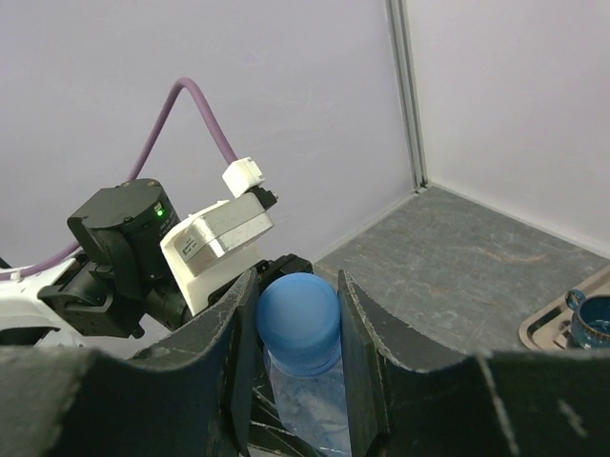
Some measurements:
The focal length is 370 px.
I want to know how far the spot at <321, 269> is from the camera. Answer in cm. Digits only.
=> 87
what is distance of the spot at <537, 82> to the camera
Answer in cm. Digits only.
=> 64
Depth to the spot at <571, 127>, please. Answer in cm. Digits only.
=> 63
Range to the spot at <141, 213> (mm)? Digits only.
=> 240
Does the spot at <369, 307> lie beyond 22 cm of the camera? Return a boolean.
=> False
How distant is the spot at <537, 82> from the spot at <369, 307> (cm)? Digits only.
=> 72
